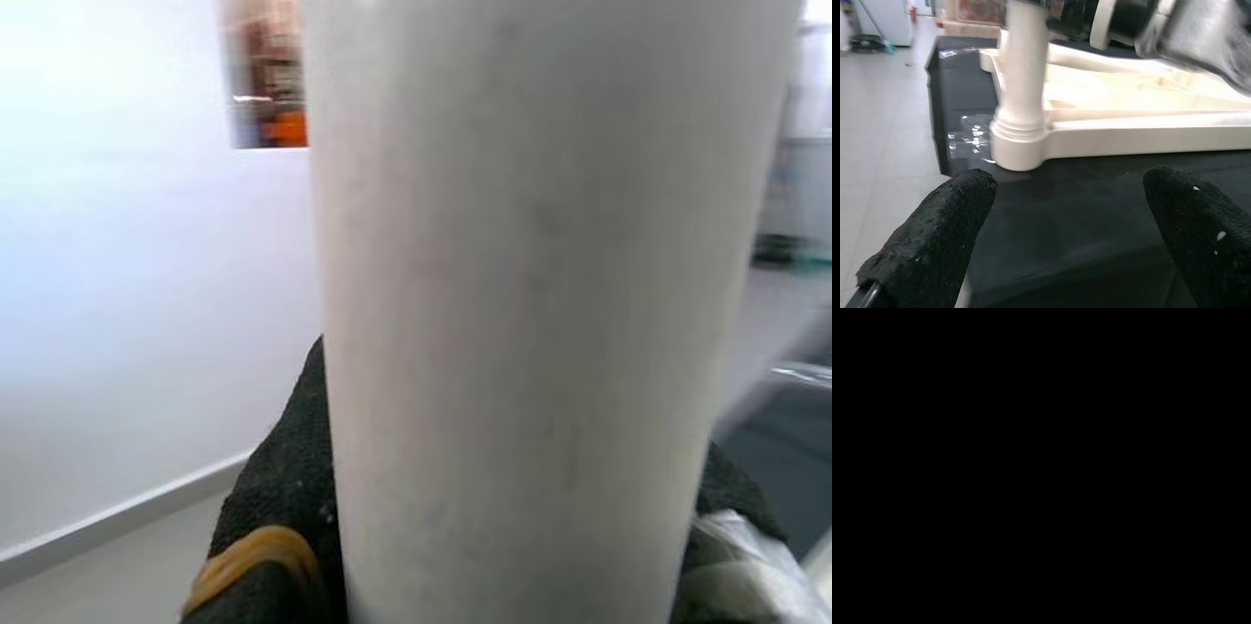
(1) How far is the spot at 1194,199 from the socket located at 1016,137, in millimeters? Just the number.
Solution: 197
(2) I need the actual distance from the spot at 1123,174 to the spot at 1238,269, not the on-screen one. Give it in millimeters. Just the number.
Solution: 254
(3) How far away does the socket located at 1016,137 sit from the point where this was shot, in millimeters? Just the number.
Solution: 255
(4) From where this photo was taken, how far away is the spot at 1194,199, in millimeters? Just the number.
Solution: 73
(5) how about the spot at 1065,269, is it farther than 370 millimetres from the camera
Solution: no
